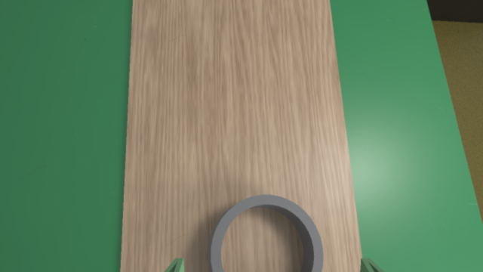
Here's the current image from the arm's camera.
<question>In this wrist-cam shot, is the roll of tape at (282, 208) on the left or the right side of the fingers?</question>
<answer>Right.</answer>
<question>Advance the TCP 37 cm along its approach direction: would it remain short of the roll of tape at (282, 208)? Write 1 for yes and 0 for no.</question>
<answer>0</answer>
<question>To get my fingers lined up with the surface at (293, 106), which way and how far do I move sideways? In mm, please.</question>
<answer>Right by 36 mm.</answer>
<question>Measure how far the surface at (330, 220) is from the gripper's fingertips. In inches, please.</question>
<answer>Approx. 7.7 in.</answer>
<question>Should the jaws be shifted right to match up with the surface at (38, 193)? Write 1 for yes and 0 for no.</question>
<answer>0</answer>
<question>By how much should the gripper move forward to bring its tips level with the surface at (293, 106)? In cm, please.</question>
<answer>Approx. 22.1 cm.</answer>
